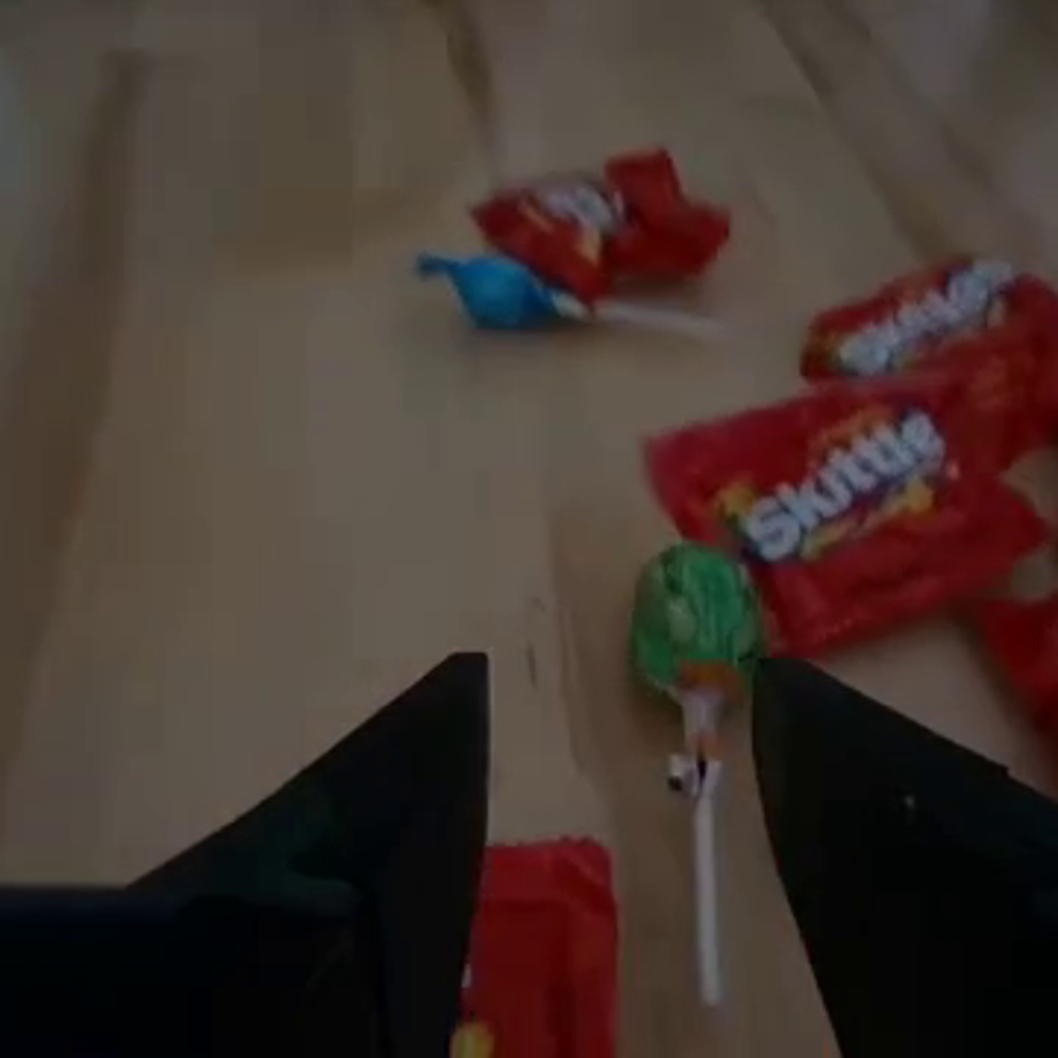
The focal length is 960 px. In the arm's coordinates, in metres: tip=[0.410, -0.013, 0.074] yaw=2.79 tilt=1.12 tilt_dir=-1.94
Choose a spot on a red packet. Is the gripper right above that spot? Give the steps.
Red packet: pixel (830, 483)
Where the gripper would land: (599, 928)
Offset right in the picture ≈ 0.054 m
Offset up in the picture ≈ 0.096 m
Picture right, in the arm's axes = (cos(yaw), sin(yaw)) = (cos(2.79), sin(2.79)) = (-0.939, 0.344)
Picture up, in the arm's axes = (-sin(yaw), cos(yaw)) = (-0.344, -0.939)
Move = offset right × picture right + offset up × picture up = 0.054 × (-0.939, 0.344) + 0.096 × (-0.344, -0.939) = (-0.084, -0.072) m
New position = tip + move = (0.410, -0.013) + (-0.084, -0.072) = (0.326, -0.085) m
Length of the move = √((-0.084)² + (-0.072)²) = 0.111 m
Lined up (within 0.02 m)? 0.111 ≥ 0.02, so no
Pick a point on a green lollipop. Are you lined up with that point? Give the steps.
Green lollipop: pixel (695, 603)
Where the gripper would land: (599, 928)
Offset right in the picture ≈ 0.019 m
Offset up in the picture ≈ 0.056 m
Picture right, in the arm's axes = (cos(yaw), sin(yaw)) = (cos(2.79), sin(2.79)) = (-0.939, 0.344)
Picture up, in the arm's axes = (-sin(yaw), cos(yaw)) = (-0.344, -0.939)
Move = offset right × picture right + offset up × picture up = 0.019 × (-0.939, 0.344) + 0.056 × (-0.344, -0.939) = (-0.037, -0.046) m
New position = tip + move = (0.410, -0.013) + (-0.037, -0.046) = (0.373, -0.059) m
Length of the move = √((-0.037)² + (-0.046)²) = 0.059 m
Lined up (within 0.02 m)? 0.059 ≥ 0.02, so no
